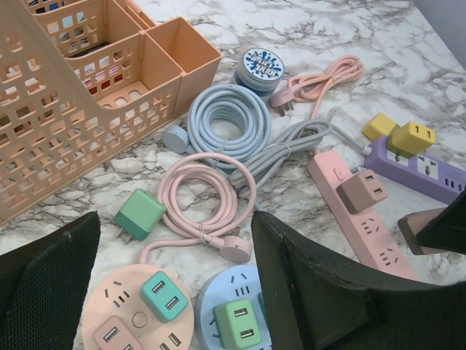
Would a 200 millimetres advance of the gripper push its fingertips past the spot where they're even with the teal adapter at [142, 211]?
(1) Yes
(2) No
(1) Yes
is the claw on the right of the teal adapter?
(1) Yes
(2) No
(1) Yes
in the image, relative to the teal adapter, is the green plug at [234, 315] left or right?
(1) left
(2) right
(2) right
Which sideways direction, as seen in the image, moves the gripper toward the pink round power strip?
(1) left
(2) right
(1) left
